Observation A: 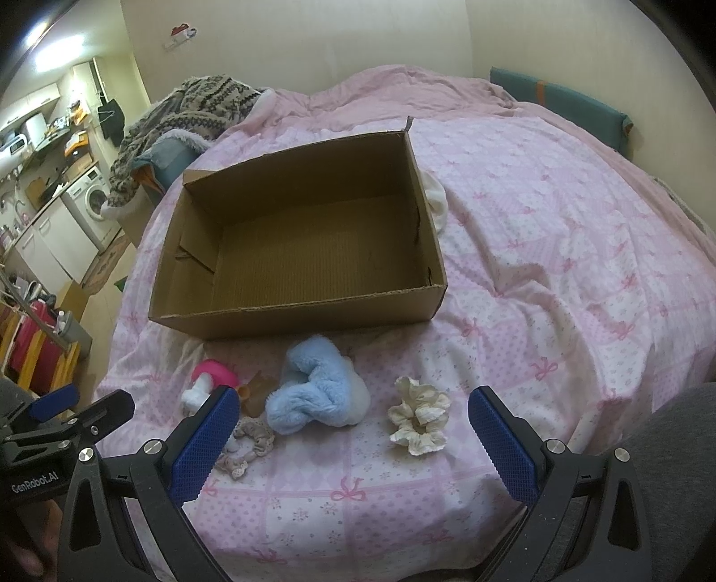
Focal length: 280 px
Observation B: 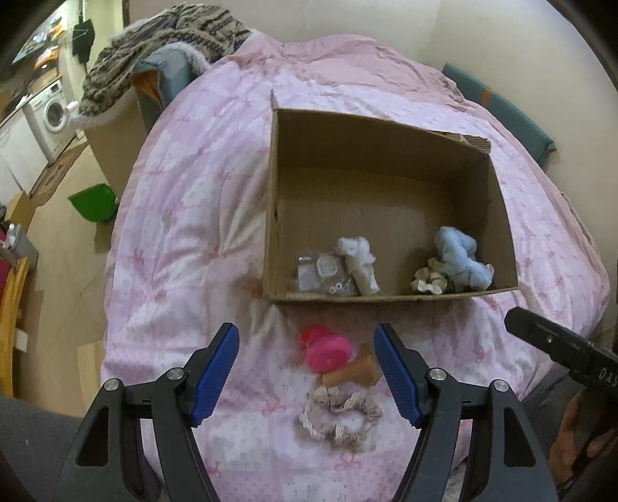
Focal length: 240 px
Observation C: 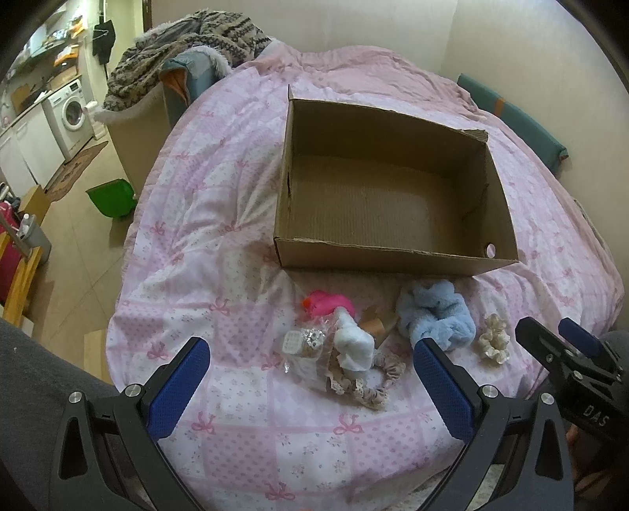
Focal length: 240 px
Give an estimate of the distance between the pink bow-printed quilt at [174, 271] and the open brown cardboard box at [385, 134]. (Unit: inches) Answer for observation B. Just about 11.6 in.
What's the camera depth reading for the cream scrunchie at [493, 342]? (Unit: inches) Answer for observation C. I'd say 8.5 in.
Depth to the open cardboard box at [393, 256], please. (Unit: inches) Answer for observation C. About 8.6 in.
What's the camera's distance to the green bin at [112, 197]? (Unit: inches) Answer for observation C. The green bin at [112, 197] sits about 30.7 in away.
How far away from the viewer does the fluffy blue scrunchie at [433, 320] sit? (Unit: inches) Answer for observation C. Estimated at 8.6 in.
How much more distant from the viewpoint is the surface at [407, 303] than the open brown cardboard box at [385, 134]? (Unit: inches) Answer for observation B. Depth difference is 1.4 in.
